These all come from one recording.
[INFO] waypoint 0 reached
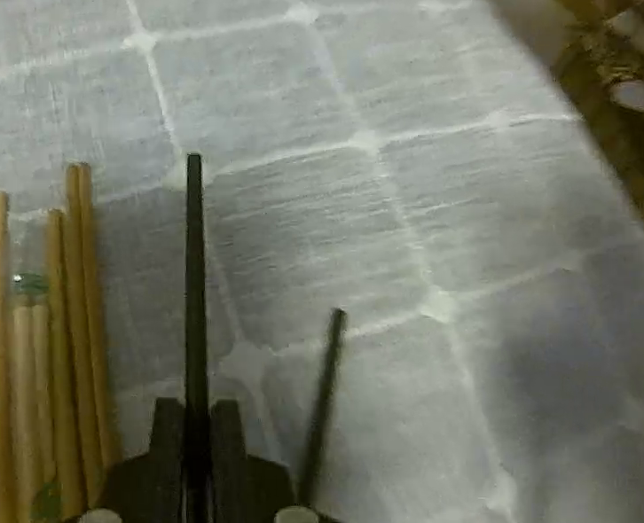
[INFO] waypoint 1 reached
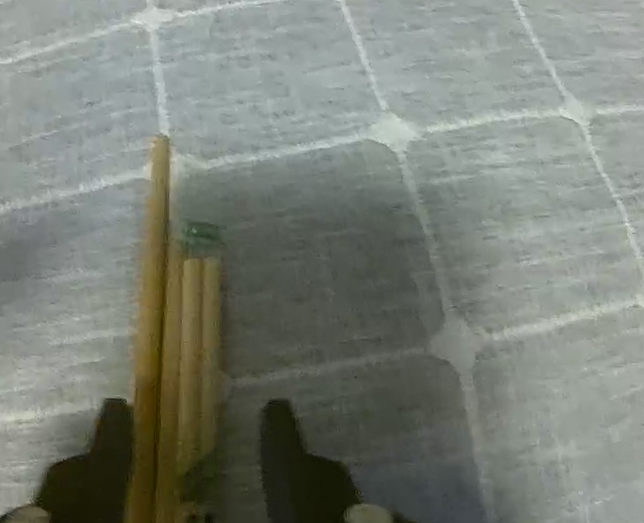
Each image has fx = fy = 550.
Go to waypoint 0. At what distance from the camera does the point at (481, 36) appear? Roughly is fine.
roughly 10 in

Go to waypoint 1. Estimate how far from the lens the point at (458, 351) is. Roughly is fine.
roughly 6 in

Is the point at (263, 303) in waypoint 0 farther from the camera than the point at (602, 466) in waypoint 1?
yes

